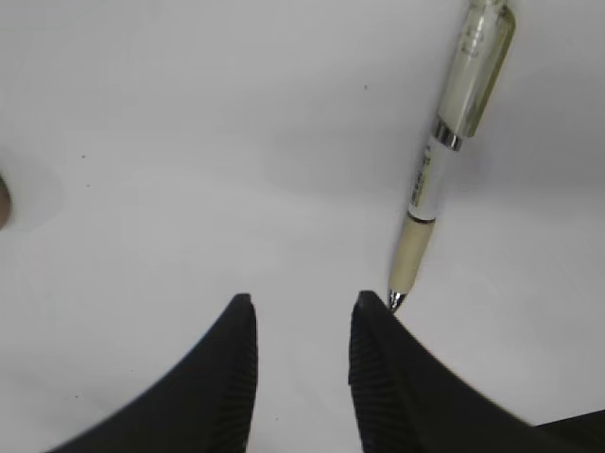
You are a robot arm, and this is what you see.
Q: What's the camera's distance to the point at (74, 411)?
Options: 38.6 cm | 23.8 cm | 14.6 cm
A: 38.6 cm
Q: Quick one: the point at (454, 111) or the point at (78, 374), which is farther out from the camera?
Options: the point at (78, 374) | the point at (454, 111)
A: the point at (78, 374)
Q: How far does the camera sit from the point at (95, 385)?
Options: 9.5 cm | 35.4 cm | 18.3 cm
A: 35.4 cm
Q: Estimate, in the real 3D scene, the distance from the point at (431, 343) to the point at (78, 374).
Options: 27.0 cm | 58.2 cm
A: 27.0 cm
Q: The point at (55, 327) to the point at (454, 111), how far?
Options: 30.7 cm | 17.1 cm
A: 30.7 cm
